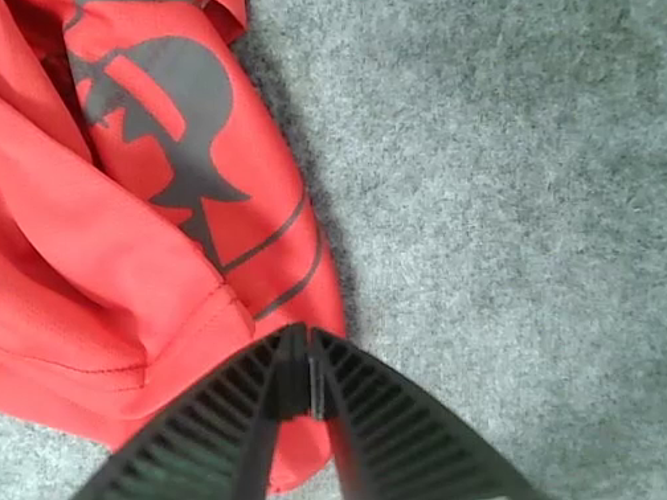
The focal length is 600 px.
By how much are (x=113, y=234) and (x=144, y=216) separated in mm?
13

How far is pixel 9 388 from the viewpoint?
0.761ft

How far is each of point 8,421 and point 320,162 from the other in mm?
177

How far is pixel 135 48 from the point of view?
0.185m

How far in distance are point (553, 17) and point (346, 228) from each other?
0.105 meters

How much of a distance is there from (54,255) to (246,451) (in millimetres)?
134

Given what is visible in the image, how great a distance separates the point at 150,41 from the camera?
18.4 cm

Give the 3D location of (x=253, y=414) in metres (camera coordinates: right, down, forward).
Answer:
(-0.013, 0.027, 0.097)

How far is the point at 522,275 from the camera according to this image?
23.2cm

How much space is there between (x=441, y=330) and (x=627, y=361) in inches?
2.97

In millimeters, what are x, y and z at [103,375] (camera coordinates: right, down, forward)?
(-76, 42, 201)

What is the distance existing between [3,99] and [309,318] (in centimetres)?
11.8

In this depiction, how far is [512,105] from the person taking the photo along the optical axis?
0.215 m

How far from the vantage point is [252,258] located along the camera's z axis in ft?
0.689

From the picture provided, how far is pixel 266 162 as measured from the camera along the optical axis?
0.666 ft

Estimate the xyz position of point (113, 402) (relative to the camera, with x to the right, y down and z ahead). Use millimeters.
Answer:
(-75, 52, 206)

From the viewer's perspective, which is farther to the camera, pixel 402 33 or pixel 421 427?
pixel 402 33

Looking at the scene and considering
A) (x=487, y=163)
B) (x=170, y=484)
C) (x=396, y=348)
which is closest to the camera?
(x=170, y=484)

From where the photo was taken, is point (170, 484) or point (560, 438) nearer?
point (170, 484)

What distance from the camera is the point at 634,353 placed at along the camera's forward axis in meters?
0.238

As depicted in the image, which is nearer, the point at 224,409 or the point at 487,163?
the point at 224,409

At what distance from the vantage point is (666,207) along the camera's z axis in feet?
0.728

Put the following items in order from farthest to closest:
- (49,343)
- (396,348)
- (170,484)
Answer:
1. (396,348)
2. (49,343)
3. (170,484)
